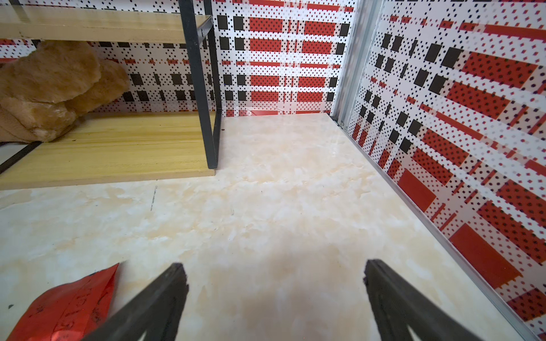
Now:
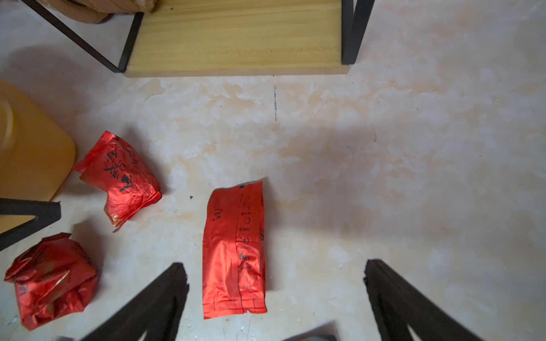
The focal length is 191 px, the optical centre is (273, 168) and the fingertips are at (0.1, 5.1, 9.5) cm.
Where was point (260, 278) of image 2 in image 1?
out of view
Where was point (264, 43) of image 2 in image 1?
[152, 159]
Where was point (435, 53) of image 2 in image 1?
[270, 162]
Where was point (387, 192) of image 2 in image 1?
[241, 250]
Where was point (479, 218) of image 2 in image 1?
[306, 255]
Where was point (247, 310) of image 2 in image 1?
out of view
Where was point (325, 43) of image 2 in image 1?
[199, 158]
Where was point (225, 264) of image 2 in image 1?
out of view
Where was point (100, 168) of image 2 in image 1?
out of view
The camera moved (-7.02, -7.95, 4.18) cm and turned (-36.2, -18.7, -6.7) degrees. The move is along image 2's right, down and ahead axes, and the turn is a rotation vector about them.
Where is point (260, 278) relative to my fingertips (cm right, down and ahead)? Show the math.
In image 1: out of view, so can't triangulate
Estimated depth ≈ 15.9 cm
Right of the camera ≈ -1.1 cm
Down from the camera ≈ 8.5 cm
Offset = (right, down, depth) - fingertips = (-1.1, 8.5, 15.9) - (0.1, 5.1, 9.5) = (-1.2, 3.4, 6.4) cm
Would the fingertips close on that exact spot? no
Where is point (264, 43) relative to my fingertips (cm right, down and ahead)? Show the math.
In image 1: (152, 159)
Lens distortion: small
Without the rotation = (152, 159) rotated by (36.2, 18.7, 6.7) degrees = (217, 13)
Parallax in x = 217 - 264 = -47 px
Pixels from centre = 217 - 273 = -56 px
Depth = (focal length · move right - pixels from centre · move ahead) / parallax = (191 · (-7.02) - (-56) · 4.18) / (-47) = (-1340.82 - (-234.08)) / (-47) = -1106.74 / (-47) = 23.5 cm
Right of the camera ≈ -1.2 cm
Down from the camera ≈ -14.3 cm
Offset = (right, down, depth) - fingertips = (-1.2, -14.3, 23.5) - (0.1, 5.1, 9.5) = (-1.3, -19.4, 14.0) cm
Would the fingertips close on that exact spot? no
